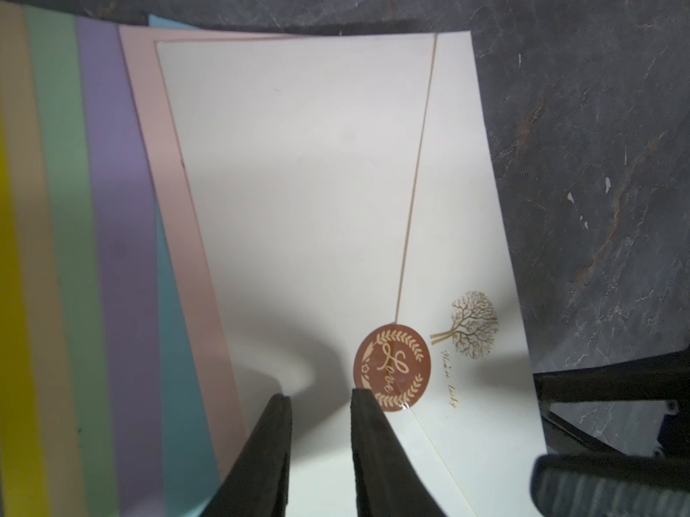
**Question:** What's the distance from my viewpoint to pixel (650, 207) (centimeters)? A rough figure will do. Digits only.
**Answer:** 24

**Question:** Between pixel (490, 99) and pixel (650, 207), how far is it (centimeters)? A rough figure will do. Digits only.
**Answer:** 19

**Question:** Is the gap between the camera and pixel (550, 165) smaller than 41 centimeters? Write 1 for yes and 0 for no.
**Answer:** 1

